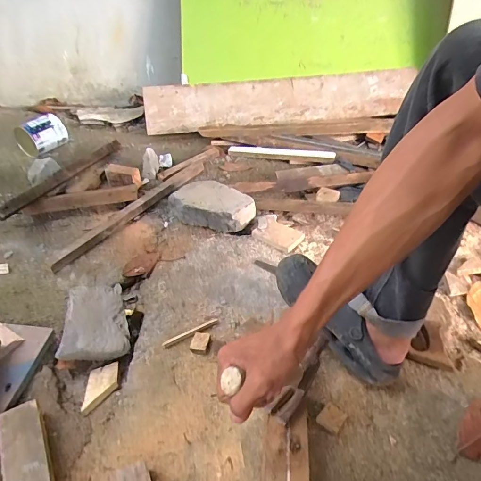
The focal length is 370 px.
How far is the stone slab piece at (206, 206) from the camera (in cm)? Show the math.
Endpoints: (168, 196), (255, 215)
Actual size ≈ 23.7 cm
Apparent size = sqrt((255 - 168)^2 + (215 - 196)^2) = 89 px
Distance from the camera = focal length * actual size / apparent size = 370 * 23.7 / 89 = 98.5 cm
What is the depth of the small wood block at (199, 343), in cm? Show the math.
Endpoints: (201, 332), (201, 354)
Actual size ≈ 4.1 cm
Apparent size = 354 - 332 = 22 px
Distance from the camera = focal length * actual size / apparent size = 370 * 4.1 / 22 = 69.0 cm
